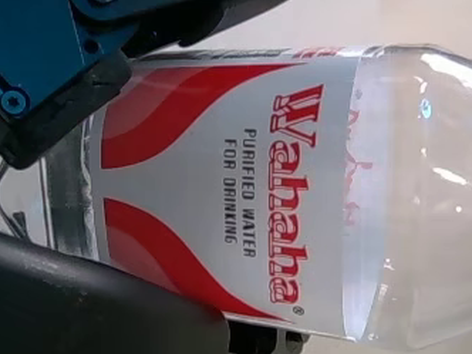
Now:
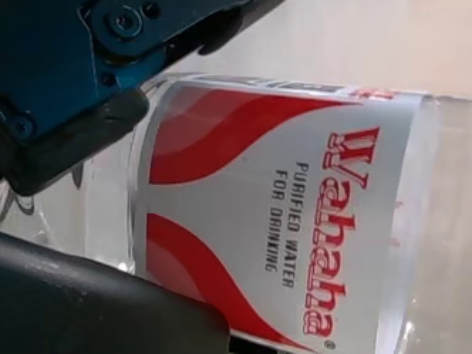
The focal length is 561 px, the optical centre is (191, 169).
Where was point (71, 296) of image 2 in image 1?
on the gripper
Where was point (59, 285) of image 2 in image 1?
on the gripper
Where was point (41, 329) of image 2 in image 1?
on the gripper
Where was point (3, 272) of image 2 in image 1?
on the gripper
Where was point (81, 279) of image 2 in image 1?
on the gripper
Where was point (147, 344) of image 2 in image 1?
on the gripper
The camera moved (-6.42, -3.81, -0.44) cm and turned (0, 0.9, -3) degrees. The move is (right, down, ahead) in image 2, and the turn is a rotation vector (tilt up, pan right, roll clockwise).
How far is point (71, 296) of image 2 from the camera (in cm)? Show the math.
Same point in image 1: it moves with the camera, so can't triangulate
Estimated depth ≈ 6.6 cm
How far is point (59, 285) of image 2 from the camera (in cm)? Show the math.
Same point in image 1: it moves with the camera, so can't triangulate
Estimated depth ≈ 6.5 cm
